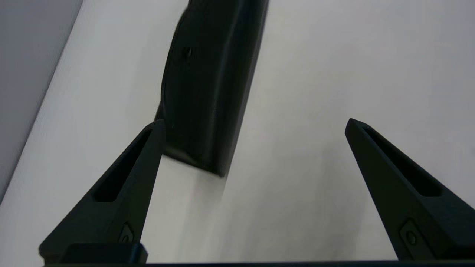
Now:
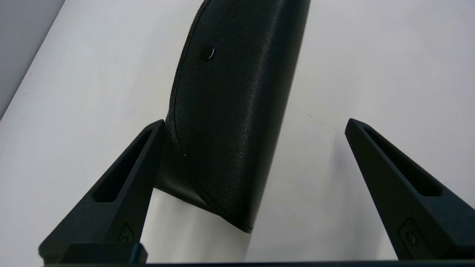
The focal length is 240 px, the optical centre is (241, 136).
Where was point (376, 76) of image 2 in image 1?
[320, 62]
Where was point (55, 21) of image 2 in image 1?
[71, 29]
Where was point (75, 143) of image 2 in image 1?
[95, 123]
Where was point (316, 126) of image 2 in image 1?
[274, 102]
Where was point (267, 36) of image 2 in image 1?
[230, 37]
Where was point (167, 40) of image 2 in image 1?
[160, 41]
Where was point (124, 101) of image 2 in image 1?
[129, 90]
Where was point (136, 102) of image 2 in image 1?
[138, 91]
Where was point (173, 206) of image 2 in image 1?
[170, 166]
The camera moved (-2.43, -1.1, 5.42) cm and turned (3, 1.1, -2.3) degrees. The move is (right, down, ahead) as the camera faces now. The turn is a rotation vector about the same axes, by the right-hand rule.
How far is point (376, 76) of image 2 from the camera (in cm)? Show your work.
Match in image 1: (320, 62)
Lens distortion: small
Corrected for the turn = (320, 62) rotated by (-3, -1.1, 2.3) degrees = (316, 79)
Shift in x = 316 - 376 = -60 px
Pixels from centre = 316 - 241 = 75 px
Depth = (focal length · move right - pixels from centre · move ahead) / shift = (240 · (-2.43) - 75 · 5.42) / (-60) = (-583.2 - 406.5) / (-60) = -989.7 / (-60) = 16.5 cm
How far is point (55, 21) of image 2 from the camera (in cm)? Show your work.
Match in image 1: (71, 29)
Lens distortion: small
Corrected for the turn = (71, 29) rotated by (-3, -1.1, 2.3) degrees = (72, 36)
Shift in x = 72 - 55 = 17 px
Pixels from centre = 72 - 241 = -169 px
Depth = (focal length · move right - pixels from centre · move ahead) / shift = (240 · (-2.43) - (-169) · 5.42) / 17 = (-583.2 - (-915.98)) / 17 = 332.78 / 17 = 19.6 cm
